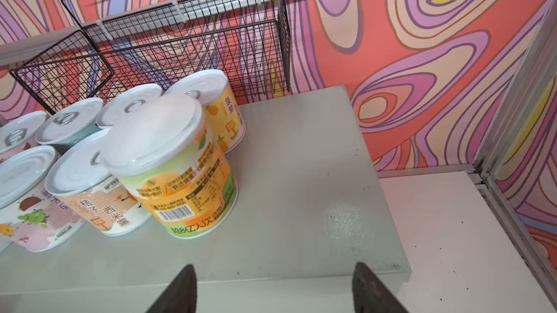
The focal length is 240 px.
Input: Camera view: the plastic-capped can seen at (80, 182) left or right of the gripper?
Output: Left, as far as I can tell.
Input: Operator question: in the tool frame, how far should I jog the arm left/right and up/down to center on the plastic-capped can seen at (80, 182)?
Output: Shift 14.9 cm left and 2.5 cm down.
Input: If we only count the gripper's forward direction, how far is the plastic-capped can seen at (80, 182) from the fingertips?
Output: 9.5 cm more.
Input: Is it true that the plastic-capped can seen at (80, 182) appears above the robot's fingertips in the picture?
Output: Yes.
